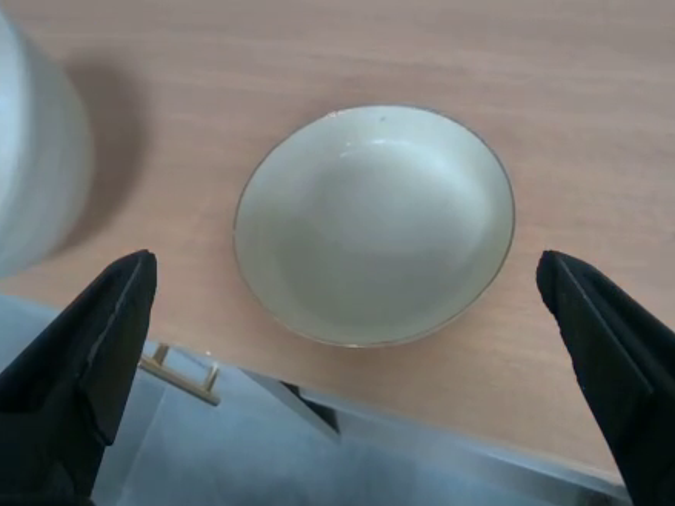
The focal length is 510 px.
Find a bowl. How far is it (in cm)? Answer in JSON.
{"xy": [374, 223], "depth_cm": 26.7}
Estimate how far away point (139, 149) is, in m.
0.324
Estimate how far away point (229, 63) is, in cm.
34.9
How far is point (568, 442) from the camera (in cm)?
20.3
